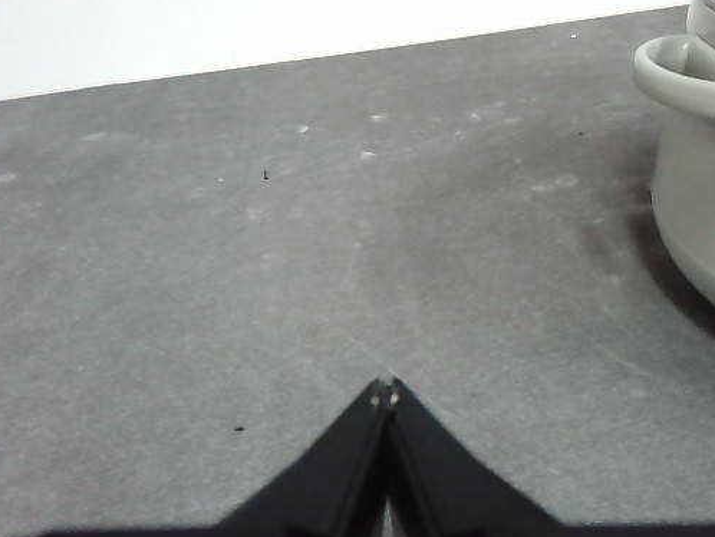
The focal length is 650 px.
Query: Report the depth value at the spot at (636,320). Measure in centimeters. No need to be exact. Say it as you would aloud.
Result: Thirty centimetres.
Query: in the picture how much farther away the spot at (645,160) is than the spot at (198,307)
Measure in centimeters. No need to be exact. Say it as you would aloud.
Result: Eight centimetres.
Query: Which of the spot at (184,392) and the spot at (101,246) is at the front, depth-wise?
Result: The spot at (184,392).
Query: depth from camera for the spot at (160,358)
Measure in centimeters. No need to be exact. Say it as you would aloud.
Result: Thirty-two centimetres.
